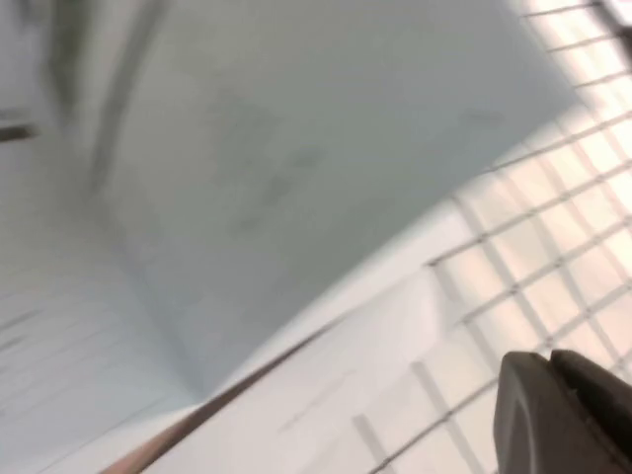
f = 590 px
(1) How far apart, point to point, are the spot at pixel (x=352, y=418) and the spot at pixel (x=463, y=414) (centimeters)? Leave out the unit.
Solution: 7.7
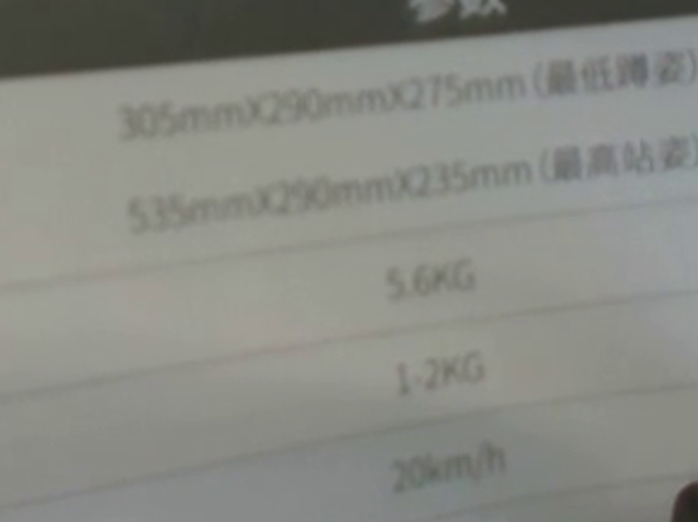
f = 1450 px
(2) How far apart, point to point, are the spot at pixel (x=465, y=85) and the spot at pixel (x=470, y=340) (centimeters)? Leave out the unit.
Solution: 2.1
